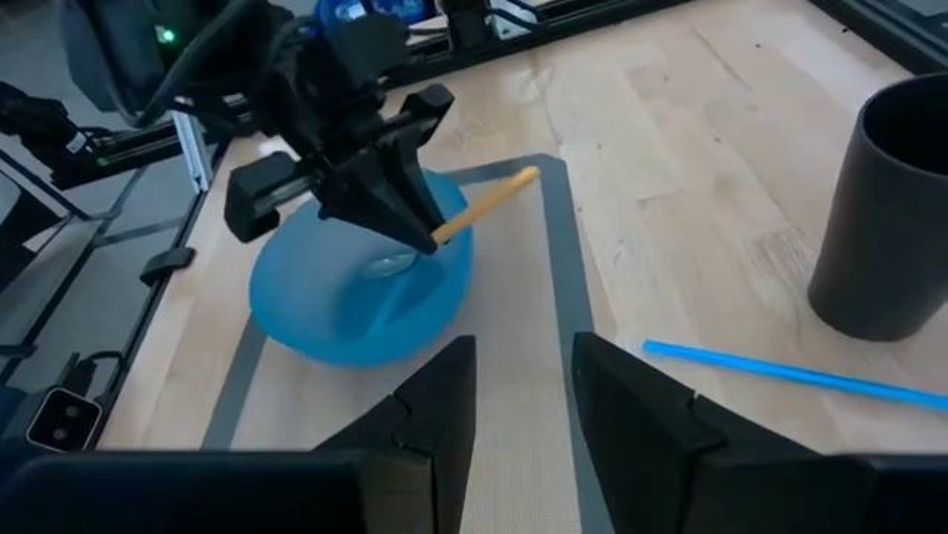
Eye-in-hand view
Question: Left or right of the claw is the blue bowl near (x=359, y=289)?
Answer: Left.

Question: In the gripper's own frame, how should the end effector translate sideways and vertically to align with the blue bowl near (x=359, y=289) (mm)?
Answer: Left: 111 mm / down: 104 mm.

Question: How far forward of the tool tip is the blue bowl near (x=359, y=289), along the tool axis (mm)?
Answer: 280 mm.

